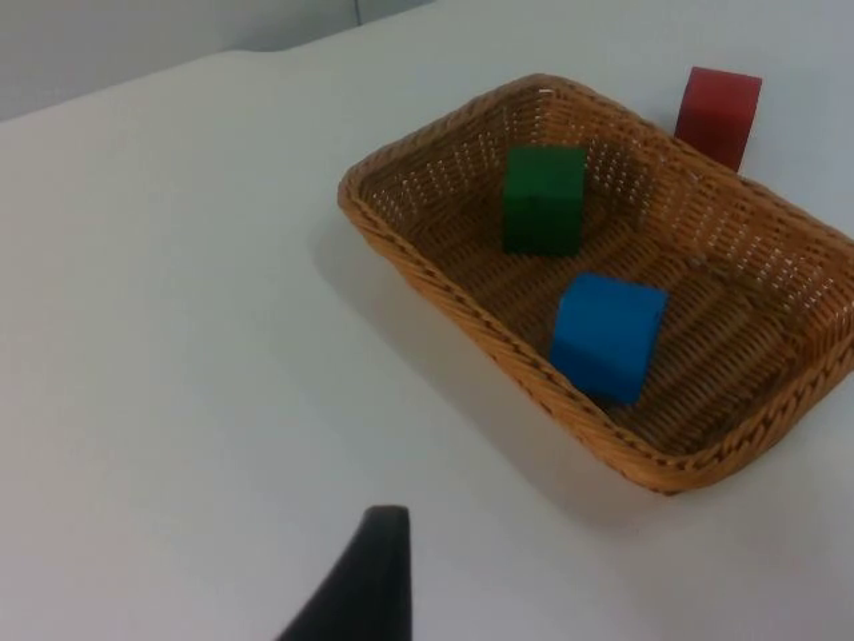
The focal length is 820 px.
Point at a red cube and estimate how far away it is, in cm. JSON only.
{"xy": [722, 99], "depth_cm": 56.9}
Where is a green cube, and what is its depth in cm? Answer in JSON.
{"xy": [543, 180], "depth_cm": 50.6}
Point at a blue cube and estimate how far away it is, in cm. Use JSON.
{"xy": [609, 317], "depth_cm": 41.9}
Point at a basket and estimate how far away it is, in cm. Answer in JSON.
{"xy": [757, 277], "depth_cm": 49.7}
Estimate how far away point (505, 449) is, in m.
0.455
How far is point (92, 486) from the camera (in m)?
0.452
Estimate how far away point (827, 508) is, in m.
0.425
